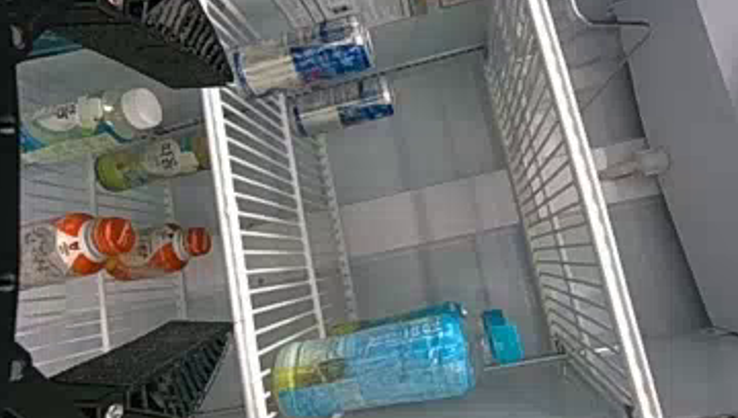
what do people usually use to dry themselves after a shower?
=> a towel
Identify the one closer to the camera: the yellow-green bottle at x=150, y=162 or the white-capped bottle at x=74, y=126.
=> white-capped bottle
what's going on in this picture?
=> a gripper with black ridged jaws is in front of white wire racks holding drink bottles and cans, seen sideways.
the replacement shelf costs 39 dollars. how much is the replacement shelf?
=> it costs 39 dollars.
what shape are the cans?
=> they're cylindrical.
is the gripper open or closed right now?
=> the gripper is open.
